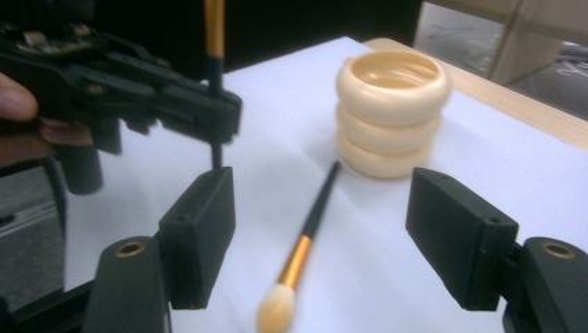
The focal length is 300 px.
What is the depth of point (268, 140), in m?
0.37
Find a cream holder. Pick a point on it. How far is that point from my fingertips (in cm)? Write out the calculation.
Where the fingertips would meet: at (317, 184), depth ≈ 11.2 cm
Cream holder: at (411, 99), depth ≈ 24.3 cm
Ahead = object depth − fingertip depth = 24.3 − 11.2 = 13.1 cm
Right of the fingertips ≈ 8.6 cm
Down from the fingertips ≈ -6.1 cm
Straight-line distance = √(ahead² + right² + down²) = √(13.1² + 8.6² + (-6.1)²) = 16.8 cm
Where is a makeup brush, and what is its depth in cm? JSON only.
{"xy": [276, 308], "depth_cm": 20.5}
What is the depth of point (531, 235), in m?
0.25
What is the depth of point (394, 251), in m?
0.25
